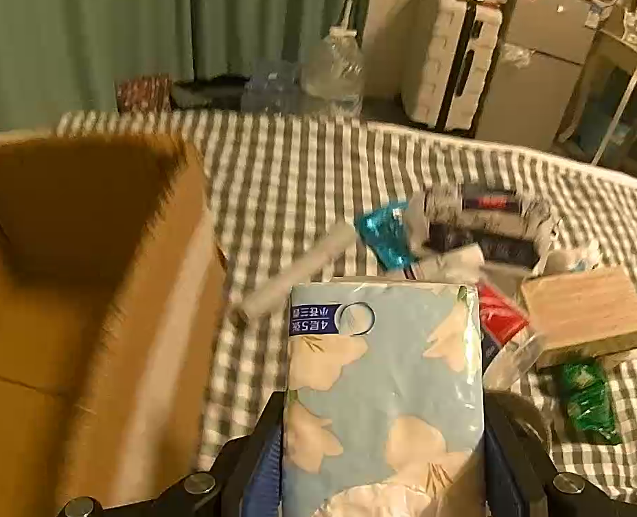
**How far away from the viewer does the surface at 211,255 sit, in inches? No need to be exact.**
10

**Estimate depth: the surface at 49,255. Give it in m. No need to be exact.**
0.30

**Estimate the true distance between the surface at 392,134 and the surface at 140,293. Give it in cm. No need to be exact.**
38

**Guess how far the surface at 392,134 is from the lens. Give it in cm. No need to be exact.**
47

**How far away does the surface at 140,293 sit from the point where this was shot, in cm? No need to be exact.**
16

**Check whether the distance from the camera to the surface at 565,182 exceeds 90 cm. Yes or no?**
no

